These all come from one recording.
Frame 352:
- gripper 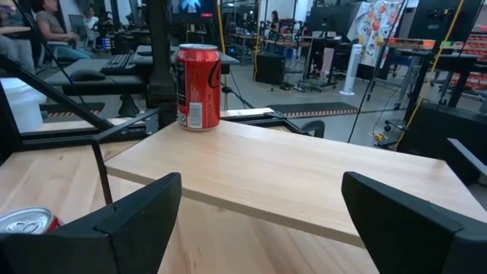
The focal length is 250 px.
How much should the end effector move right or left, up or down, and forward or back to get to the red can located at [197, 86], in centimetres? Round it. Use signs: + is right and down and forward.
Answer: [-7, 0, 26]
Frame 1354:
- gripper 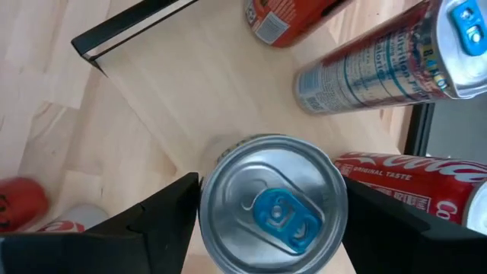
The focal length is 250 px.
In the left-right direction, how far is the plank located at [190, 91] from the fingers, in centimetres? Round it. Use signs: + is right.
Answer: -5
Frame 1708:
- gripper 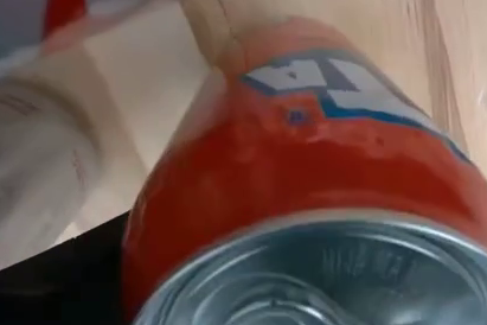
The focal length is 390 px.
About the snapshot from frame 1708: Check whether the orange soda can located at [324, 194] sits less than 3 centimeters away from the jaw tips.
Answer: no
